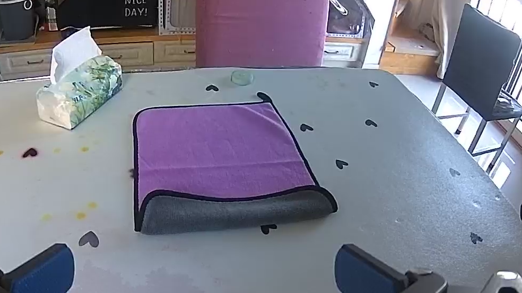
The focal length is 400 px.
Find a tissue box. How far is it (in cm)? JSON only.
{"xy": [65, 102], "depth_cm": 68.0}
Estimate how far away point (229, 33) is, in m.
2.051
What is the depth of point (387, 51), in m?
2.565
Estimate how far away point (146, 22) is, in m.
2.271
